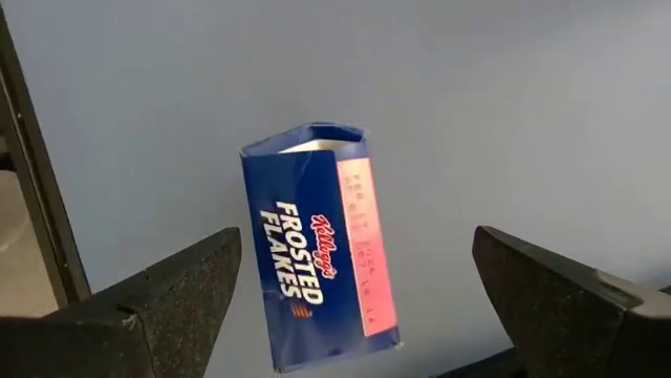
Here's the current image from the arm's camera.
how far left-right is the blue box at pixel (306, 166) relative to the hand left 1.9 cm
find the forward offset of the blue box from the fingertips along the gripper's pointing direction 0.9 cm
Should the arm shift up or down, in the image from its camera, to be aimed at the blue box? up
